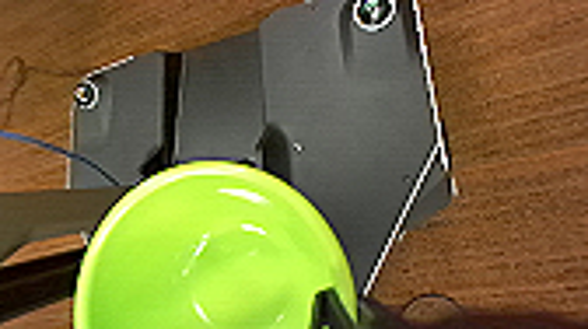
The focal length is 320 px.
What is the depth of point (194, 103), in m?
0.57
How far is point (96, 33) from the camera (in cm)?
87.3
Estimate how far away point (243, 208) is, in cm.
16.6
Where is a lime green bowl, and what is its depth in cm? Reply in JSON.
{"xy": [211, 253], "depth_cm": 16.9}
